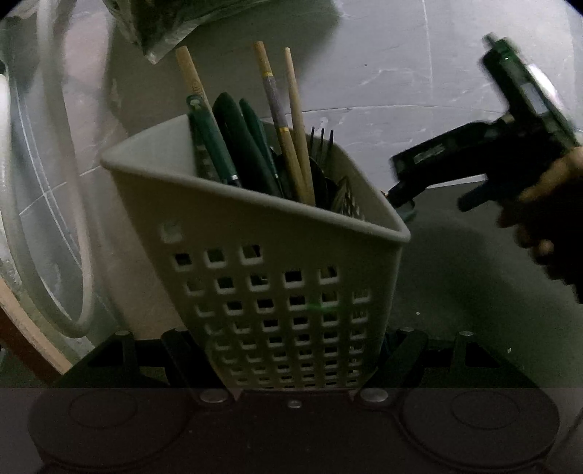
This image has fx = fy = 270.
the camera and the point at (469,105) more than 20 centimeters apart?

Yes.

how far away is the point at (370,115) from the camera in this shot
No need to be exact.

Approx. 34 centimeters.

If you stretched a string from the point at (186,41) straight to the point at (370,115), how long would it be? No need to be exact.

Approx. 27 centimeters.

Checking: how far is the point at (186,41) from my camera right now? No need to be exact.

Approx. 24 centimeters.

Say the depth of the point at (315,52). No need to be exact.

Approx. 28 centimeters.

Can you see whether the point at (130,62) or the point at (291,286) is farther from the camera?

The point at (130,62).

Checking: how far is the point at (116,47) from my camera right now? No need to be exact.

Approx. 22 centimeters.

